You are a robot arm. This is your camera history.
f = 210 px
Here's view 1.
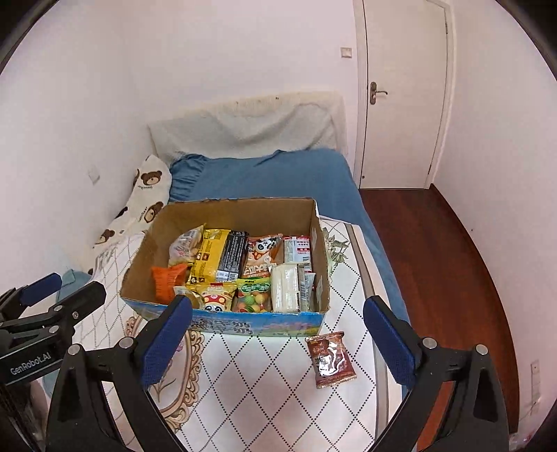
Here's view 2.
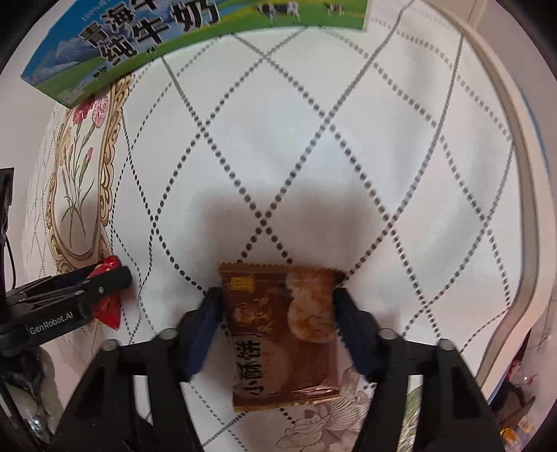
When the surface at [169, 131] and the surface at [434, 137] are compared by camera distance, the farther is the surface at [169, 131].
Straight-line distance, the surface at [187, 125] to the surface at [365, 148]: 0.078 metres.
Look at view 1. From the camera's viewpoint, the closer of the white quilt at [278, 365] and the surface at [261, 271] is the white quilt at [278, 365].
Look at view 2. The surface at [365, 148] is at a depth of 0.070 metres.
